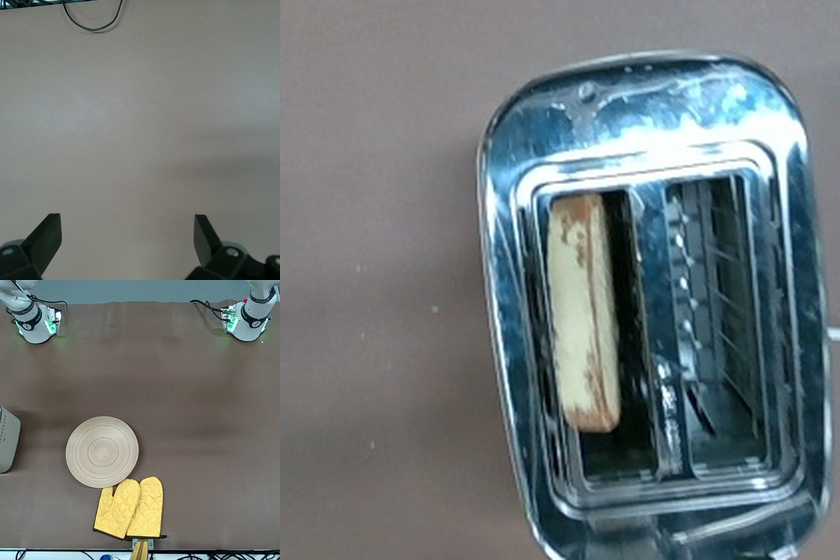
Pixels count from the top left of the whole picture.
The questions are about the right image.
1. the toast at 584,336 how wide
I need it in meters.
around 0.027 m
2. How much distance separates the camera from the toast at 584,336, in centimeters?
around 33.3 cm
